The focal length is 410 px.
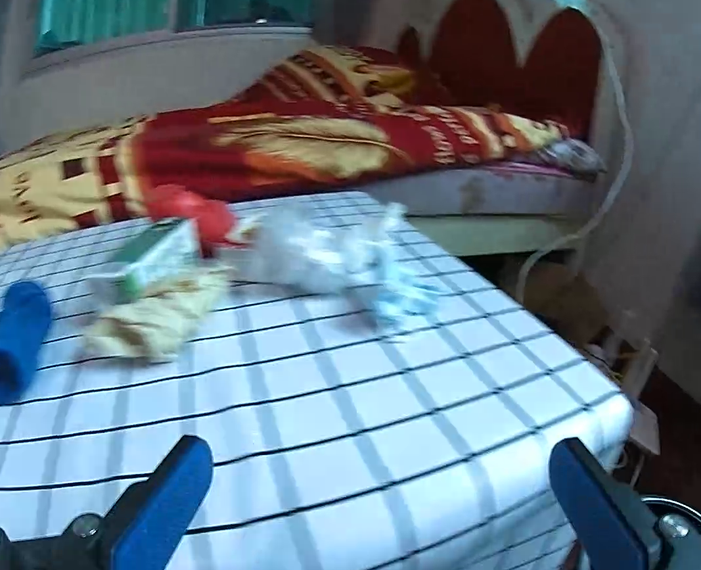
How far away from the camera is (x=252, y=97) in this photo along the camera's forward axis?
161.4cm

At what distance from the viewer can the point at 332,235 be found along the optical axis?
1.081 feet

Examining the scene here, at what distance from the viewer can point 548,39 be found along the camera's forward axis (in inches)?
37.31

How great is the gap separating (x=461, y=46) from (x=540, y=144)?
2.723 feet

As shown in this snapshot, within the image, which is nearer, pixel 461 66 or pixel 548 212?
pixel 548 212

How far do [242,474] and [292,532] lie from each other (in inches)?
1.60

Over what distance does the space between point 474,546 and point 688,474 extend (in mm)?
838

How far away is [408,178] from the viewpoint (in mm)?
723

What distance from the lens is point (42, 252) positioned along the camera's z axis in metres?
0.442

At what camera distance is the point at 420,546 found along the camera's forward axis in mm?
158

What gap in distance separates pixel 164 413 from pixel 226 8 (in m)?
2.167

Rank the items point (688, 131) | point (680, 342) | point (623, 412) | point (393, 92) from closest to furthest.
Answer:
point (623, 412)
point (688, 131)
point (680, 342)
point (393, 92)

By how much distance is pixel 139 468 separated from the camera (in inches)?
6.90

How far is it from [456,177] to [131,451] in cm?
72.9

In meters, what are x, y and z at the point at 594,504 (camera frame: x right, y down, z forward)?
(0.057, 0.051, 0.072)

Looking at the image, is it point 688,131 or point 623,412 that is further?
point 688,131

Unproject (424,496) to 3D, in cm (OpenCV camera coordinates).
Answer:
(3.4, 9.9, 16.9)

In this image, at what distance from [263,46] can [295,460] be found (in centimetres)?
208.8

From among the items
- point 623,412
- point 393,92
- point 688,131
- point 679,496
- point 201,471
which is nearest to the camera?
point 201,471

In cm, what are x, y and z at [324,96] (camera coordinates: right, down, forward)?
(-10.6, -70.4, 138.7)

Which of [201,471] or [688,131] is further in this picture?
[688,131]

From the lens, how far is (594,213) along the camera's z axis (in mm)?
958

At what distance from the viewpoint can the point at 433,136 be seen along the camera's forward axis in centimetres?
72.5
